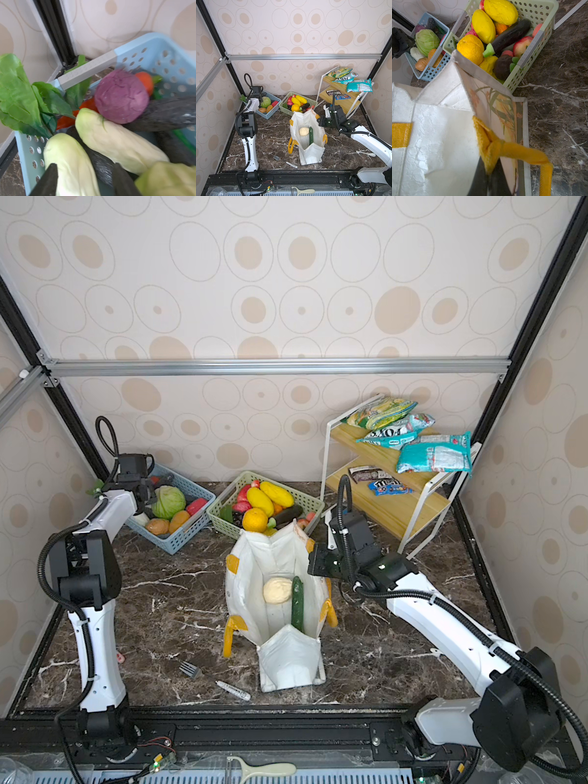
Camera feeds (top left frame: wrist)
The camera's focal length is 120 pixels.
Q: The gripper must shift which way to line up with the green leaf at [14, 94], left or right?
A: left
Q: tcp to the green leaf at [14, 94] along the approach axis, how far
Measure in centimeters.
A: 4.6 centimeters
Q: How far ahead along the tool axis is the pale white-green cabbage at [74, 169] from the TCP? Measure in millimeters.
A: 13 millimeters
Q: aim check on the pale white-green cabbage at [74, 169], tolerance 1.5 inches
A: yes
